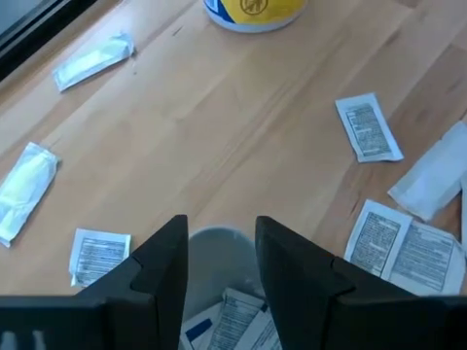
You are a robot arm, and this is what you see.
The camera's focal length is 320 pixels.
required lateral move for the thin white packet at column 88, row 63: left
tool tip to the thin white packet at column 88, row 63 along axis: 0.240 m
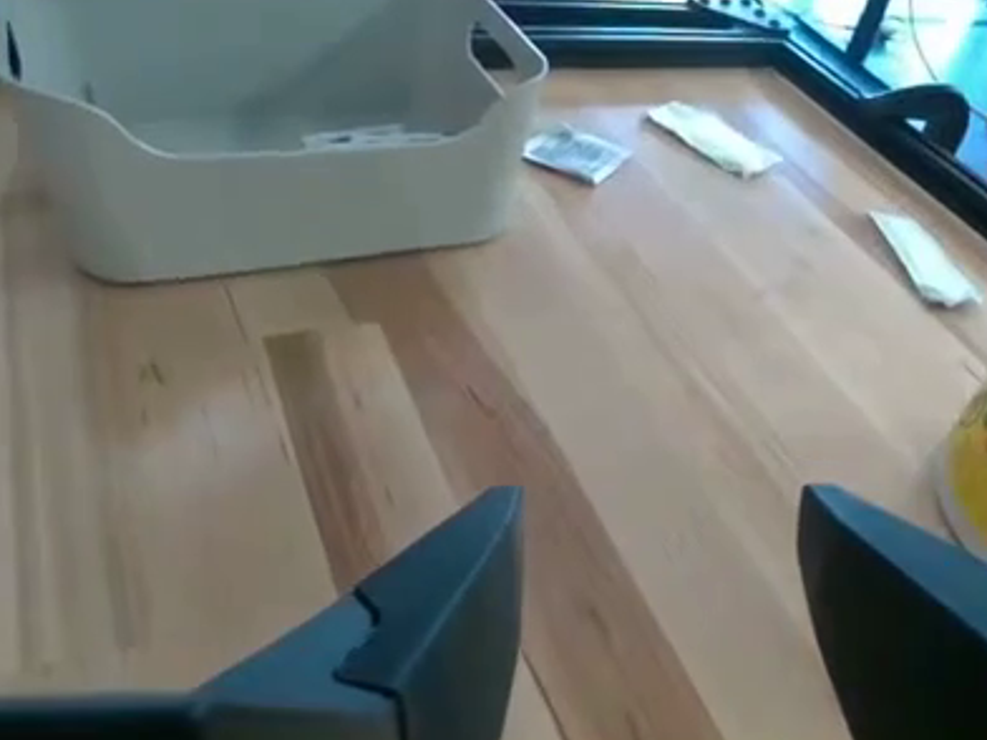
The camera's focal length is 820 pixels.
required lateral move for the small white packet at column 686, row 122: right
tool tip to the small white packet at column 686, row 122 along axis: 0.444 m
